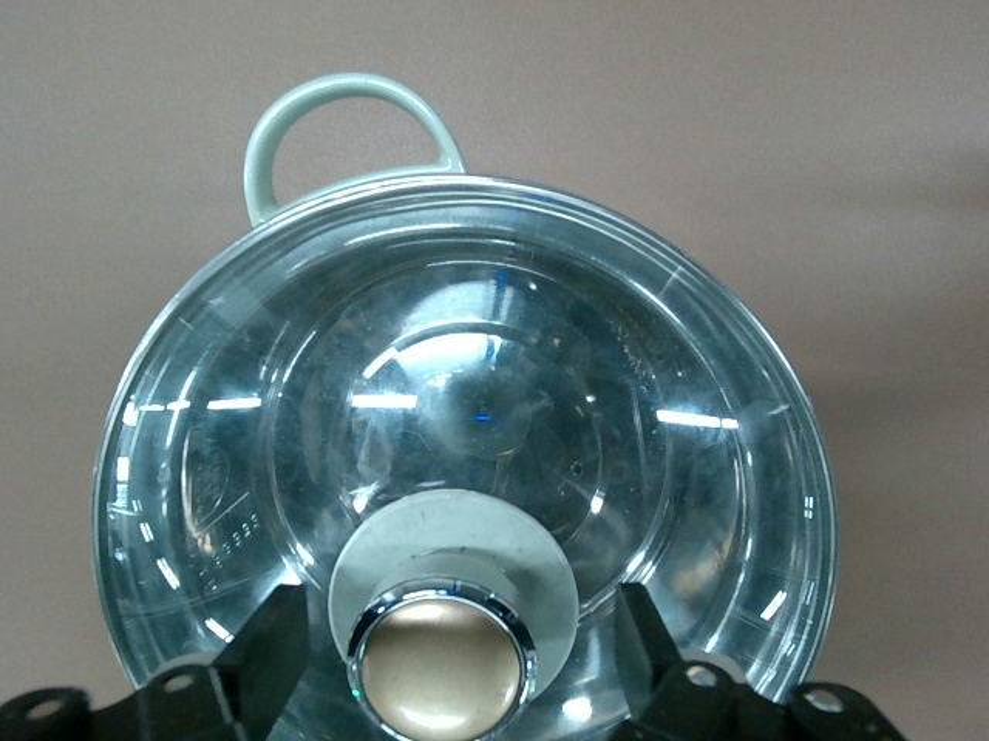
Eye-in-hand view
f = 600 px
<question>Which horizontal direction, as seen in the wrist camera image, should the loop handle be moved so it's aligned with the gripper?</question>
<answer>right</answer>
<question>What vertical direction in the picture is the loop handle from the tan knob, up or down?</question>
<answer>up</answer>
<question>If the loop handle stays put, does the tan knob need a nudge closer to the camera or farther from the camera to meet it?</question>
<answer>farther</answer>
